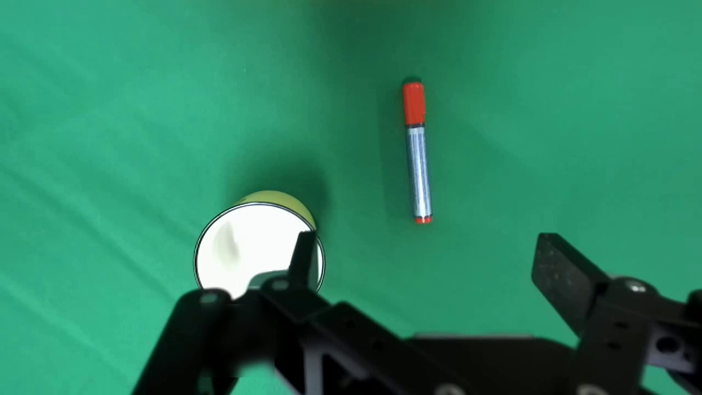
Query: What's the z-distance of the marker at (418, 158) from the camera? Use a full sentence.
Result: Relative to the camera, the marker at (418, 158) sits at a depth of 0.373 meters.
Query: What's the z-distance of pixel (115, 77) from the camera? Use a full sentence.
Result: Relative to the camera, pixel (115, 77) sits at a depth of 0.343 meters.
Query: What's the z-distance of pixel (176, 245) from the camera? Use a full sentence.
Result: Relative to the camera, pixel (176, 245) sits at a depth of 0.377 meters.
